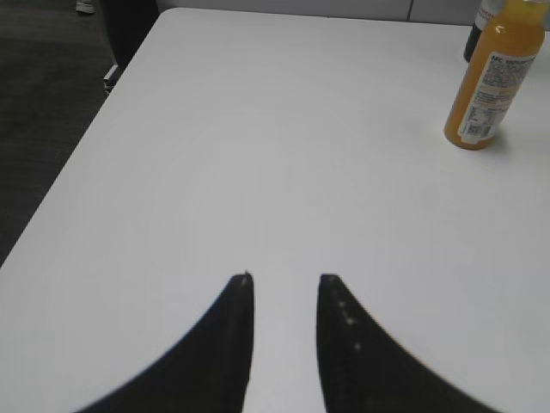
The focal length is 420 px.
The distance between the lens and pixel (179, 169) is 484 millimetres.
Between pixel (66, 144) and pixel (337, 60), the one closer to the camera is pixel (337, 60).
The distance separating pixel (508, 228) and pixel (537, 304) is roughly 79 millimetres.
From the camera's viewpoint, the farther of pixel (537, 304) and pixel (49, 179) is pixel (49, 179).
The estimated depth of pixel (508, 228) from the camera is 414 millimetres.
